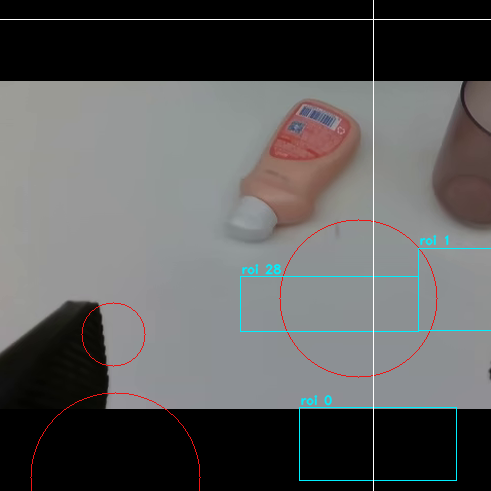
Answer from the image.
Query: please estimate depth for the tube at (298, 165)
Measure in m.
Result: 0.414
